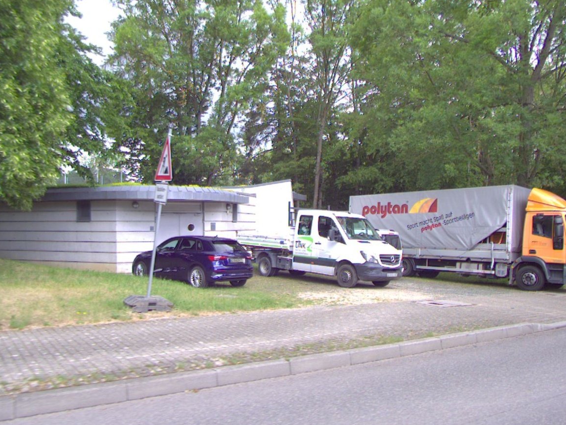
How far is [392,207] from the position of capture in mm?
21345

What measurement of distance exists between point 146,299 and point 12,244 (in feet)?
43.4

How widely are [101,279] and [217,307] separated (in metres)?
3.20

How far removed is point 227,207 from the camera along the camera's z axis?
66.6ft

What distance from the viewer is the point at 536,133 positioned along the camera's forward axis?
17803 mm

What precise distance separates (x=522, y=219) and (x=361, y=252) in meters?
6.84

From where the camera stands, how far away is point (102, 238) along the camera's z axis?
17104mm

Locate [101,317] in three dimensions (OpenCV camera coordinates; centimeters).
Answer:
(-280, 155, 711)

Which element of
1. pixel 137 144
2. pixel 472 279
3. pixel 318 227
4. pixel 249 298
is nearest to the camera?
pixel 249 298

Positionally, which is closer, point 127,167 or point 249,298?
point 249,298

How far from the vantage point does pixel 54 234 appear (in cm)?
1760

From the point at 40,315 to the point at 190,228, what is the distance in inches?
474

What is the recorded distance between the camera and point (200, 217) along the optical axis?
18820 mm

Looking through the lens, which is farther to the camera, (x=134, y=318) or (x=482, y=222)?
(x=482, y=222)

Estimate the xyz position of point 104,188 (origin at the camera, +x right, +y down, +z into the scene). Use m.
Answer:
(-6.30, -0.84, 16.49)

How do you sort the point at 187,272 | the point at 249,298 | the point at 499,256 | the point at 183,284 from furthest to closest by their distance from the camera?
the point at 499,256
the point at 187,272
the point at 183,284
the point at 249,298

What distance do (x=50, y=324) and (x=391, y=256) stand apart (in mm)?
10918

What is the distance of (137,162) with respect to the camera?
36.9m

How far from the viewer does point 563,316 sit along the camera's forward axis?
10.8 meters

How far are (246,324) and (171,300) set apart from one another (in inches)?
68.5

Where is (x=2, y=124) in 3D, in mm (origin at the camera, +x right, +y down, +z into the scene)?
(-4695, -1432, 7688)

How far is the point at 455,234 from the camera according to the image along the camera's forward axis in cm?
1921
